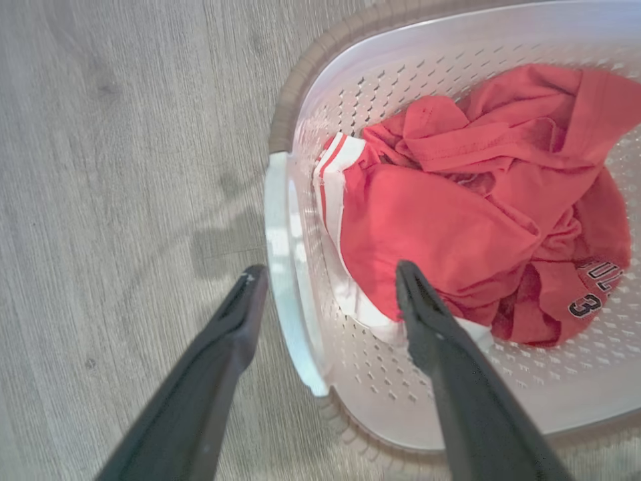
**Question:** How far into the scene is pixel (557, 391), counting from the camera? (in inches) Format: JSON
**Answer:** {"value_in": 7.8}

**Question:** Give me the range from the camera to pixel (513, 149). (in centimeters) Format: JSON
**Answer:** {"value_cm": 22.9}

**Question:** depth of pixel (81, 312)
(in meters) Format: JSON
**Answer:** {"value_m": 0.316}

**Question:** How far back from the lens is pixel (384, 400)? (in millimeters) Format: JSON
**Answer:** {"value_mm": 204}

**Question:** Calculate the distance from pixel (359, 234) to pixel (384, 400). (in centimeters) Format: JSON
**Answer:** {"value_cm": 11.4}

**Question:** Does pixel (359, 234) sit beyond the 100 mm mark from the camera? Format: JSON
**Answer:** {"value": true}

